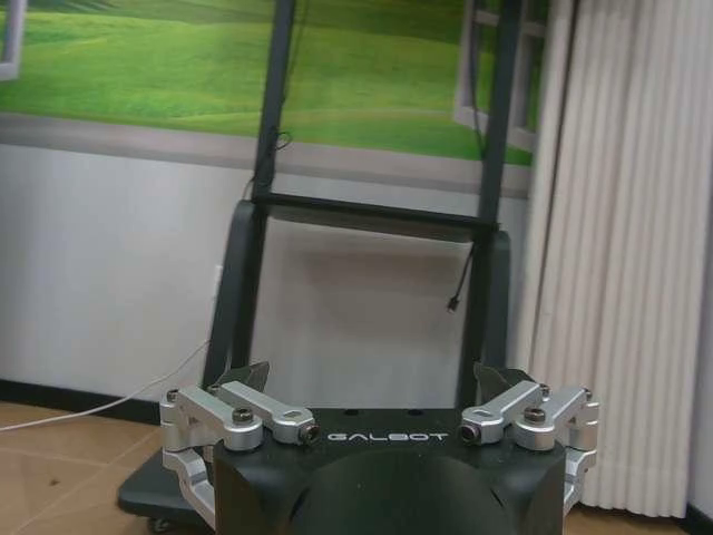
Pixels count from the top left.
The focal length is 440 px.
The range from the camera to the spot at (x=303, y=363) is 1116mm.
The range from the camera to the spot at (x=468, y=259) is 1008mm.
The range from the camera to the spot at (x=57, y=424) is 1057mm.
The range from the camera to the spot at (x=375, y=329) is 1108mm.
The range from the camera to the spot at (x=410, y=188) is 1103mm.
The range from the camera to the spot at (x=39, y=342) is 1154mm.
